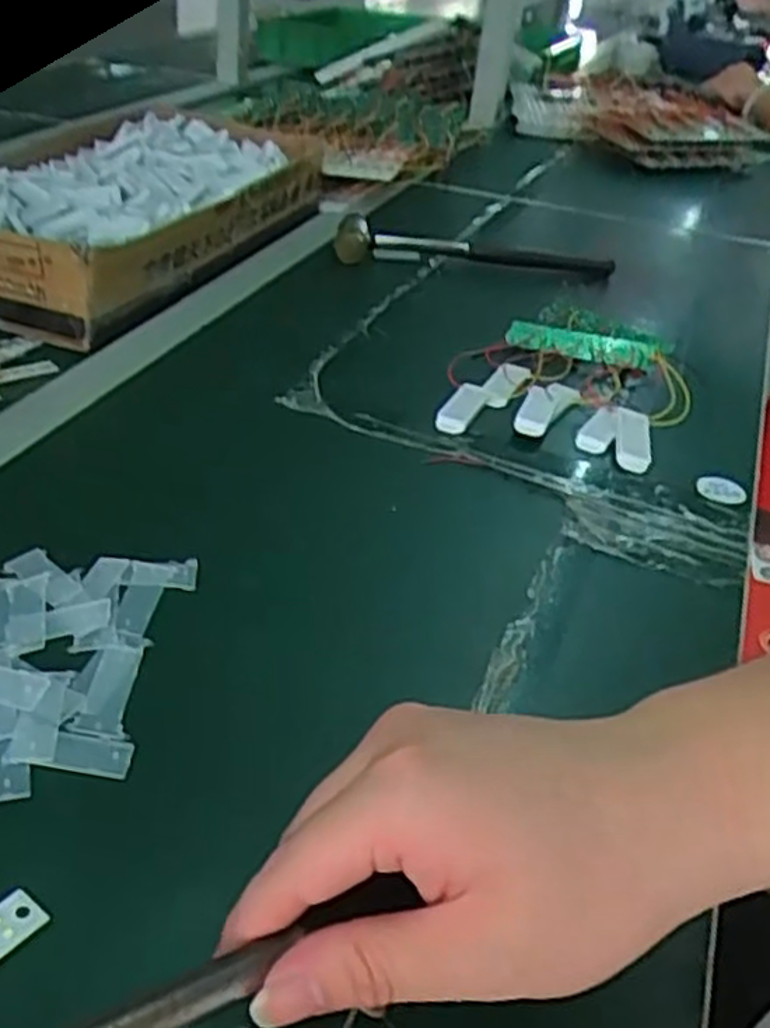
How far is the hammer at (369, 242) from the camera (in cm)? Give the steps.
Opposite edges: (333, 245), (614, 261)
Real size parallel to the image plane ≈ 25.8 cm
Size in pixels = √((614 − 333)² + (261 − 245)²) = 281 px
Focal length ≈ 900 px
Depth = focal length × real size / size in pixels = 900 × 25.8 / 281 = 82.6 cm
